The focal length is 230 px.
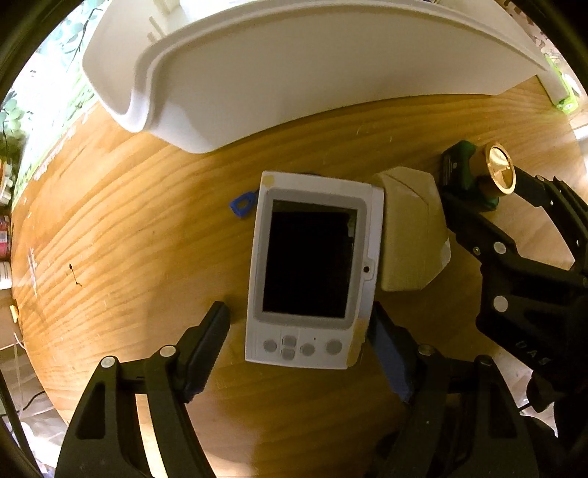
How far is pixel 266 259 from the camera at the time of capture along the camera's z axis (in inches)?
3.70

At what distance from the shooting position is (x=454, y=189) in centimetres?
10.1

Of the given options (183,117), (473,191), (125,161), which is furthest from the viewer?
(125,161)

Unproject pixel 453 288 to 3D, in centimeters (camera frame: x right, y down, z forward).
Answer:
(10.5, 2.8, 12.0)

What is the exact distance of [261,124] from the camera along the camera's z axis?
105mm

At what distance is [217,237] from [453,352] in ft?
0.585

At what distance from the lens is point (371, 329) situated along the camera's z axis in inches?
3.95

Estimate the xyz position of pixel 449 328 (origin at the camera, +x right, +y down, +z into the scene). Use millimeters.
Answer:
(106, 56, 121)

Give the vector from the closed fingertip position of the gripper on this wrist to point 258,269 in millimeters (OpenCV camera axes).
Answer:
(-15, -25, -37)

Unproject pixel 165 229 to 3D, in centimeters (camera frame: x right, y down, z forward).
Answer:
(-7.6, -1.0, 11.8)

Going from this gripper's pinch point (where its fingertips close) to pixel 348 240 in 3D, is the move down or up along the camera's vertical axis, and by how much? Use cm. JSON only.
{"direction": "up", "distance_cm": 3.7}

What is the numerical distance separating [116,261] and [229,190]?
95 millimetres

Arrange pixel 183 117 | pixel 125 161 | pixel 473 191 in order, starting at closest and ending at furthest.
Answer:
pixel 183 117 < pixel 473 191 < pixel 125 161

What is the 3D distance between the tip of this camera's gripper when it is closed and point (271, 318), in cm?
3.8

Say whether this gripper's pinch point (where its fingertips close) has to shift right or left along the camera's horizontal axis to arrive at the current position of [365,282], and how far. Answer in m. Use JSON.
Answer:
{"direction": "right", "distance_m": 0.031}

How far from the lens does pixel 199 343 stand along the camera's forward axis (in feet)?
0.259

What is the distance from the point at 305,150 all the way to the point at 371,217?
0.178ft

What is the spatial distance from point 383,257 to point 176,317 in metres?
0.120

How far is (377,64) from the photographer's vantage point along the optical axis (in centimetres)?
7.1

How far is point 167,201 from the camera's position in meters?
0.118

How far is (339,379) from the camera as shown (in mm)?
120

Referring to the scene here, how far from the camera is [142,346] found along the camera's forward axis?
0.391 feet

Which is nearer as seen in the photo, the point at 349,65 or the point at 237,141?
the point at 349,65

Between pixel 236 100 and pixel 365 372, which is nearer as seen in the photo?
pixel 236 100

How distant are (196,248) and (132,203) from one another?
0.059 m

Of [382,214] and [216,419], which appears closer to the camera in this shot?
[382,214]

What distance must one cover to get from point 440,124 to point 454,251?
90mm
